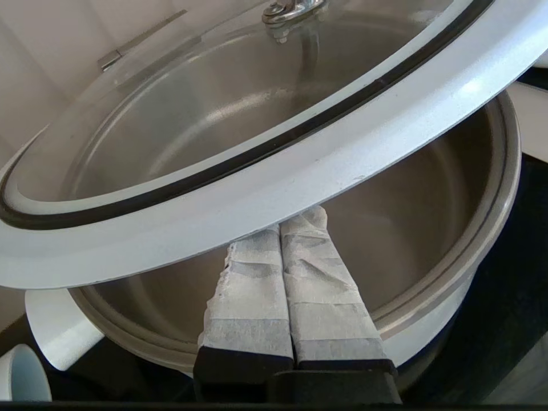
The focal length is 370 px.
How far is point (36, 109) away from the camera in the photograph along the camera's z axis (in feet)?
1.222

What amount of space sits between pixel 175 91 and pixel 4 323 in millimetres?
293

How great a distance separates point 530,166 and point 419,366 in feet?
0.683

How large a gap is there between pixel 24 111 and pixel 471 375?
18.13 inches

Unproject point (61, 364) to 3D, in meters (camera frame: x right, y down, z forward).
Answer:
(-0.143, 0.107, 0.237)

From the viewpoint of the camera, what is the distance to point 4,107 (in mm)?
352

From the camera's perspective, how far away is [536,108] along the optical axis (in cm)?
39.1

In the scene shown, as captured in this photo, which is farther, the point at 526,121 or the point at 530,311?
the point at 526,121

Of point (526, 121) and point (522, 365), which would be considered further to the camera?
point (526, 121)

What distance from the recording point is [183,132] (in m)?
0.360

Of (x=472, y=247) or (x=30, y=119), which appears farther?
(x=30, y=119)

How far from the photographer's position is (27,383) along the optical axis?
241 millimetres

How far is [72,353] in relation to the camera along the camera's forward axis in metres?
0.240

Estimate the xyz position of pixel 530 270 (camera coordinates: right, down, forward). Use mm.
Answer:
(196, 50, 302)

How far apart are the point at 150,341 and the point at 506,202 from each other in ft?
0.599

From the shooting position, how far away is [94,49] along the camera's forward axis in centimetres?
37.9

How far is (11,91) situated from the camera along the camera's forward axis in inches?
13.72
